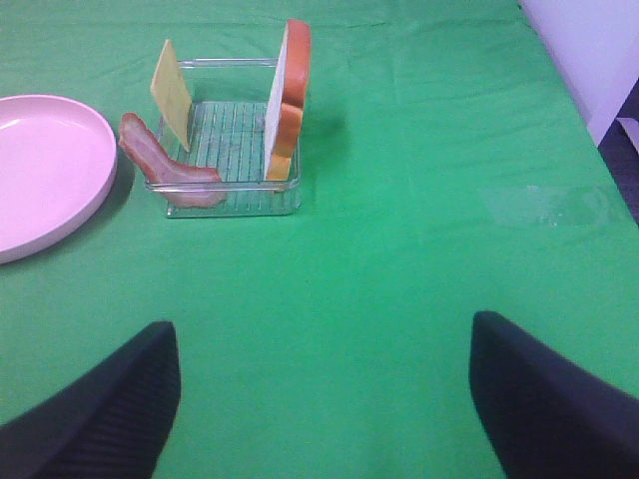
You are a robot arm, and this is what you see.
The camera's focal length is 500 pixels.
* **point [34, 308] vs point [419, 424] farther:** point [34, 308]
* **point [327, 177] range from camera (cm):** 49.8
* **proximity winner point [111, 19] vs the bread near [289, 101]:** bread near [289, 101]
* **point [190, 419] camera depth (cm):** 34.7
